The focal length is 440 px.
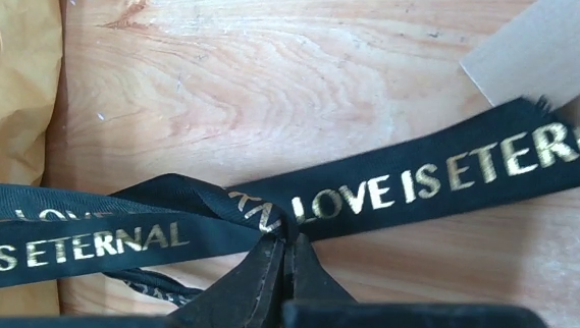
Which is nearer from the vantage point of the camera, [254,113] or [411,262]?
[411,262]

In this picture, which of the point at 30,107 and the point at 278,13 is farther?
the point at 30,107

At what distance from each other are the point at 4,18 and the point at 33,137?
0.161 feet

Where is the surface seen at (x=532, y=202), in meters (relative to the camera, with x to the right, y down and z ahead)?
(0.067, 0.011, 0.118)

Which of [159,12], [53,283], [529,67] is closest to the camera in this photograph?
[529,67]

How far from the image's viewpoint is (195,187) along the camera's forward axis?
15.2 cm

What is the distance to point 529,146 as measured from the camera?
0.361ft

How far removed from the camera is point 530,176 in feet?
0.365

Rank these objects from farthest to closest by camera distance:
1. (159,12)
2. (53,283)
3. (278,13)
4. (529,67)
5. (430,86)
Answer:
1. (53,283)
2. (159,12)
3. (278,13)
4. (430,86)
5. (529,67)

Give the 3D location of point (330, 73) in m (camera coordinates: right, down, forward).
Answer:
(0.014, -0.030, 0.146)

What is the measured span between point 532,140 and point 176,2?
13.7 centimetres

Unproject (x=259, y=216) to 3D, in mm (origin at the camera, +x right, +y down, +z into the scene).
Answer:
(-10, 17, 144)

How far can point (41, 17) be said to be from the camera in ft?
0.641

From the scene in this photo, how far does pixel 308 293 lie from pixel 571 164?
0.074 m

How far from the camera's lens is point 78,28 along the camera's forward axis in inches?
7.92

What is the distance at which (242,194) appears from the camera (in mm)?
153

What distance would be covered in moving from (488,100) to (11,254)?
0.564 ft

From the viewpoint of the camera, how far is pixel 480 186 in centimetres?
11.8

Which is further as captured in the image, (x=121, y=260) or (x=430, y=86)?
(x=121, y=260)

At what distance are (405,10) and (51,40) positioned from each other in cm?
15.7

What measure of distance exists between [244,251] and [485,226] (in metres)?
0.081

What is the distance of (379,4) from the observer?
0.453ft

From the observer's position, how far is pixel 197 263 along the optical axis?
0.172 metres
